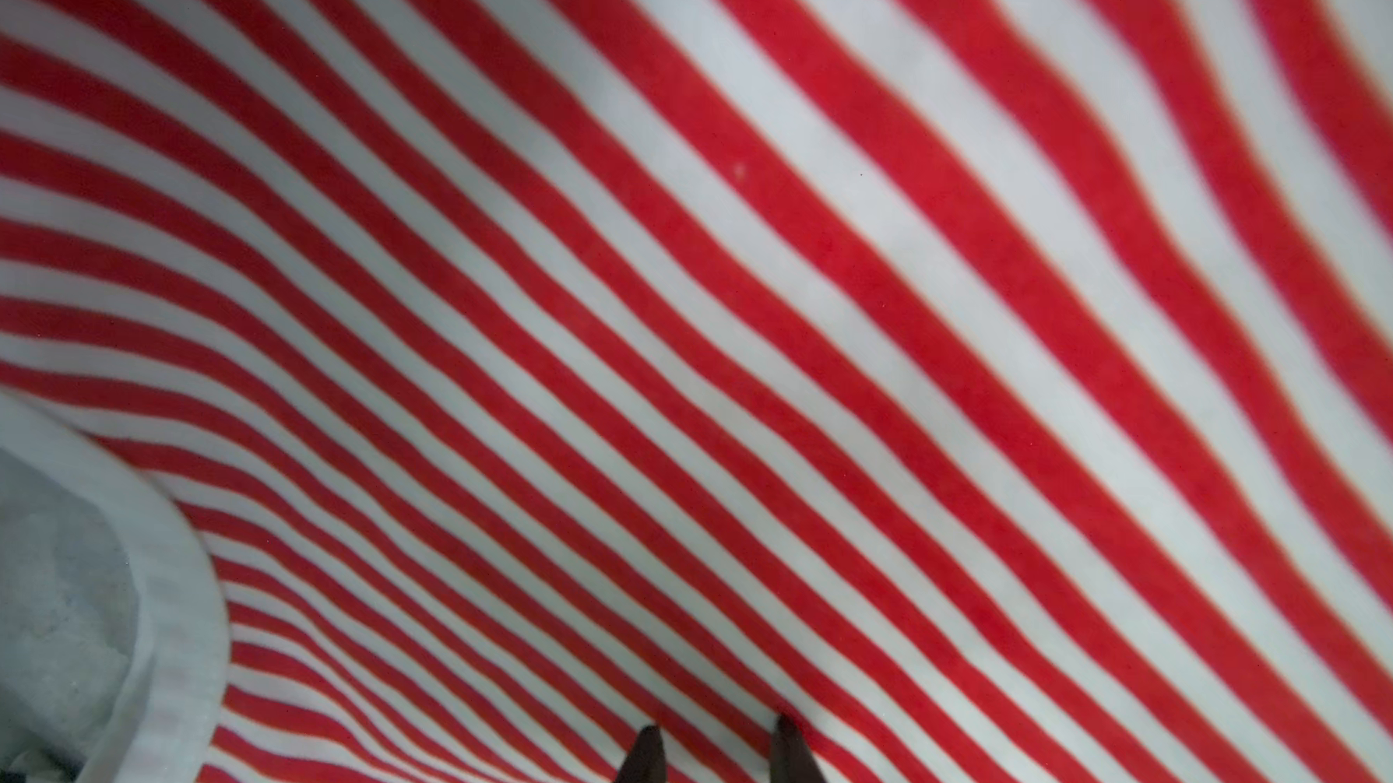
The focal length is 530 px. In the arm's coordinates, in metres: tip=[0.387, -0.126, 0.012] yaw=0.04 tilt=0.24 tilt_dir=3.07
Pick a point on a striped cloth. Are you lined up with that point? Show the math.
Striped cloth: at (864, 352)
Going straight down, the gripper lands at: (724, 713)
Gap right in the picture ≈ 0.019 m
Gap up in the picture ≈ 0.067 m
Picture right, in the arm's axes = (cos(yaw), sin(yaw)) = (cos(0.04), sin(0.04)) = (0.999, 0.040)
Picture up, in the arm's axes = (-sin(yaw), cos(yaw)) = (-0.040, 0.999)
Move = gap right × picture right + gap up × picture up = 0.019 × (0.999, 0.040) + 0.067 × (-0.040, 0.999) = (0.016, 0.068) m
New position = tip + move = (0.387, -0.126) + (0.016, 0.068) = (0.403, -0.058) m
Length of the move = √(0.016² + 0.068²) = 0.070 m
Lined up (within 0.02 m)? 0.070 ≥ 0.02, so no
